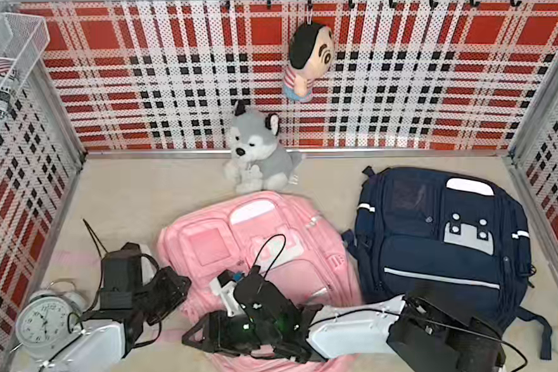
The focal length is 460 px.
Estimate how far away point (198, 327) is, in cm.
82.2
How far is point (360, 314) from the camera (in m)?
0.62
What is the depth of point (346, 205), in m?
1.13
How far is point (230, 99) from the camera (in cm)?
117.8
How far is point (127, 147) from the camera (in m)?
1.28
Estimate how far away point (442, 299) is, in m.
0.56
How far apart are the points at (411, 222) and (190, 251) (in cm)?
48.9
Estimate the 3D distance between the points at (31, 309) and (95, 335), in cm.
40.4
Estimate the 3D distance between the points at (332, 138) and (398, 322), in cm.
79.8
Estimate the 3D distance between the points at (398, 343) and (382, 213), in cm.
55.6
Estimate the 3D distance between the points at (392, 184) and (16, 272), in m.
0.86
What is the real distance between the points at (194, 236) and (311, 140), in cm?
47.2
